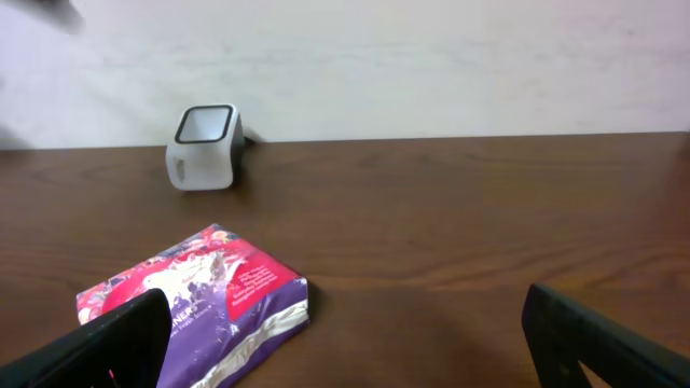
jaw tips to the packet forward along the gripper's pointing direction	11.0 cm
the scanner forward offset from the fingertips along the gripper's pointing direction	37.1 cm
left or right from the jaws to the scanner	left
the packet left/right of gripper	left
